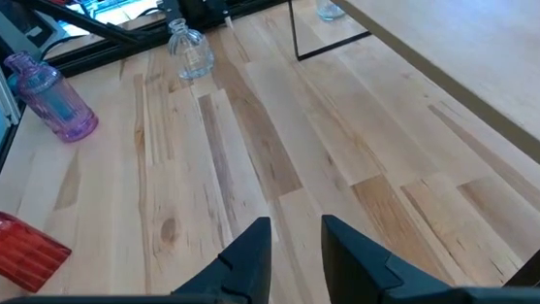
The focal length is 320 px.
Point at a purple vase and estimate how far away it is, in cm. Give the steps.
Pixel: (46, 91)
Edge pixels: (33, 109), (65, 79)
Size in pixels = sqrt((65 - 33)^2 + (109 - 79)^2) = 44 px
Physical size: about 6.1 cm
Distance = focal length * physical size / size in pixels = 320 * 6.1 / 44 = 44.4 cm
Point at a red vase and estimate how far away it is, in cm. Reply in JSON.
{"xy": [10, 247], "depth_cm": 29.7}
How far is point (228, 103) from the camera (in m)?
0.463
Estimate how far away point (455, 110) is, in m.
0.367
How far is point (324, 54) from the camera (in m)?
0.493
